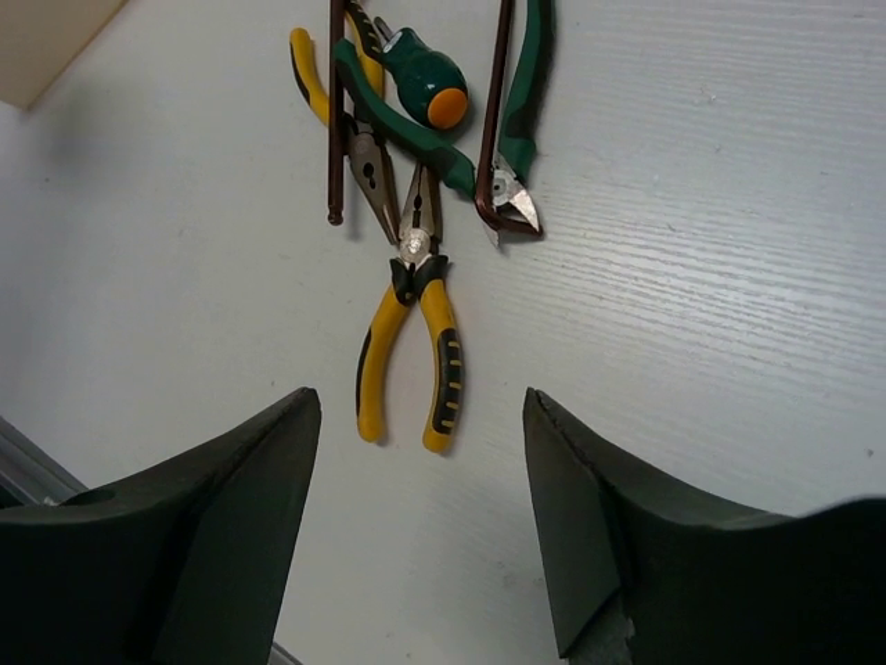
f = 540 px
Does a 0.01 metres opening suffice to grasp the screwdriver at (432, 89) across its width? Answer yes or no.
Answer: no
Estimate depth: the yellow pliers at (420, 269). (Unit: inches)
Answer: Roughly 10.8 inches.
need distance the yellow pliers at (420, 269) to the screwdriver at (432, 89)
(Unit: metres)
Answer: About 0.088 metres apart.
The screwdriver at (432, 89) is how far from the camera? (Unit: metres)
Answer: 0.264 metres or so.
